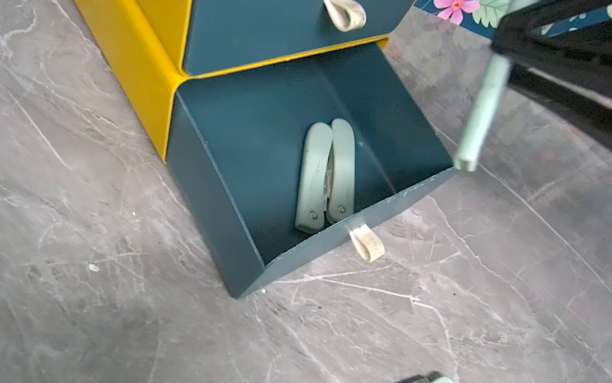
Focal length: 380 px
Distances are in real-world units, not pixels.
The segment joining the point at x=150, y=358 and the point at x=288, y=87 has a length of 24 cm.
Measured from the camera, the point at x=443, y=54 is 52 cm away.
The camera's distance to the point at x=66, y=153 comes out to 24 cm.
